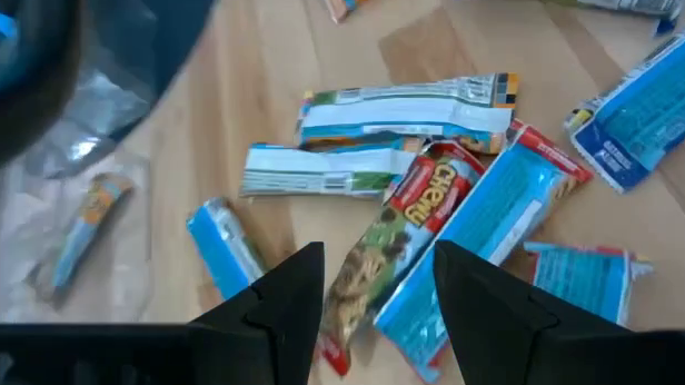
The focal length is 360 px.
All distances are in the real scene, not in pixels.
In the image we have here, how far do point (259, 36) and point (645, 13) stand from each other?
0.26 metres

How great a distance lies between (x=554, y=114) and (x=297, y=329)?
167mm

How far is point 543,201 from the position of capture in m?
0.15

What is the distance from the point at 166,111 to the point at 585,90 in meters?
0.32

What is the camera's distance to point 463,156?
0.575ft

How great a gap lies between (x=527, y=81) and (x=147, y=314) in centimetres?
28.9

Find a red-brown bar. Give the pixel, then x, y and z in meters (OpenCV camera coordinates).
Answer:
(396, 243), at (0.026, 0.024, 0.174)

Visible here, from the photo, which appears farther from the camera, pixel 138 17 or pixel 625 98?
pixel 138 17

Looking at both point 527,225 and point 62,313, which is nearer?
point 527,225

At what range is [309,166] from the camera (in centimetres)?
21.2

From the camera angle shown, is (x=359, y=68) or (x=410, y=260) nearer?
(x=410, y=260)

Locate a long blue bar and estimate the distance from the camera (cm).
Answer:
[489,243], 15.3 cm

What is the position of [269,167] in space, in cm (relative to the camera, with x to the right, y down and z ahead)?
(-4.6, -1.6, 22.9)

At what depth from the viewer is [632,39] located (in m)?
0.17

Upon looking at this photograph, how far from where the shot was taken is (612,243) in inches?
5.83

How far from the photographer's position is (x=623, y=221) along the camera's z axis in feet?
0.49

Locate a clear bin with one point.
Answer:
[83,230]

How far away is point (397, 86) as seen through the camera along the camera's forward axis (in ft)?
0.66

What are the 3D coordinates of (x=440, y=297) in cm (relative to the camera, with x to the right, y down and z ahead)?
(2.7, 2.9, 9.8)

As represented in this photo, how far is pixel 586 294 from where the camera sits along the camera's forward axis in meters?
0.13
